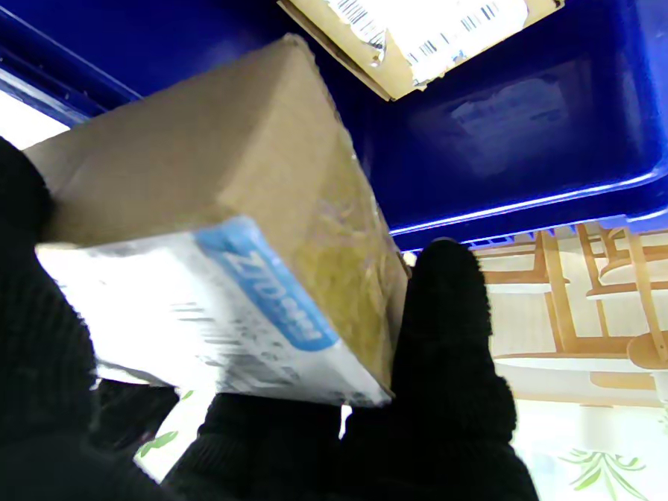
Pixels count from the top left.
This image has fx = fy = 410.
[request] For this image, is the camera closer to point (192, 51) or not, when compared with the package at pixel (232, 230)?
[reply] no
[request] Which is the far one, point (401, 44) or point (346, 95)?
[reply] point (346, 95)
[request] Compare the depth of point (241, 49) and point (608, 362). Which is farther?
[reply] point (608, 362)
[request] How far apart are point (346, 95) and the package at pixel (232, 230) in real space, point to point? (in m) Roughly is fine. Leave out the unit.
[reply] 0.25
